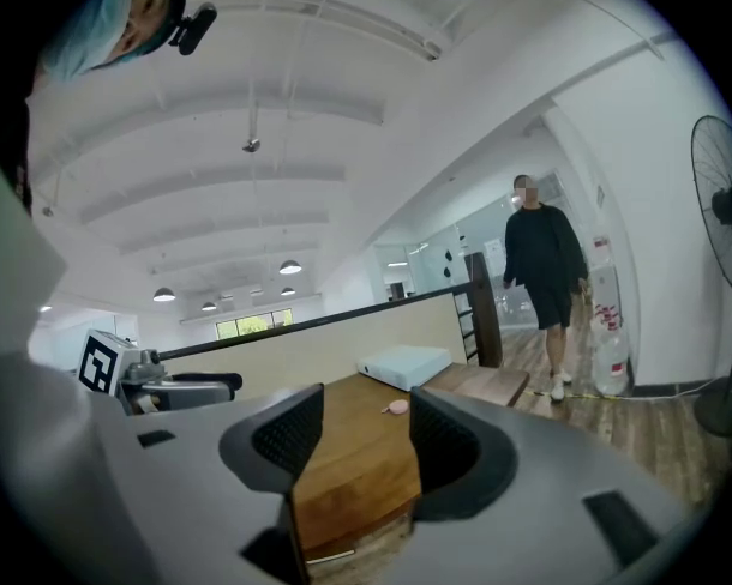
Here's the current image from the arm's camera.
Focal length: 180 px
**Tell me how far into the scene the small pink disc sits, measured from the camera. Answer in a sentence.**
Measured from the camera, the small pink disc is 44 cm away.

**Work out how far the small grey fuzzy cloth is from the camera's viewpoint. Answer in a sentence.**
I can't see the small grey fuzzy cloth here.

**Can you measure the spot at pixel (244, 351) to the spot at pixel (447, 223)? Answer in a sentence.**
The real-world distance between the spot at pixel (244, 351) and the spot at pixel (447, 223) is approximately 409 cm.

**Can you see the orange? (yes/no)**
No

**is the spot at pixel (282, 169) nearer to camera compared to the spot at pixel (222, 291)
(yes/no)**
Yes

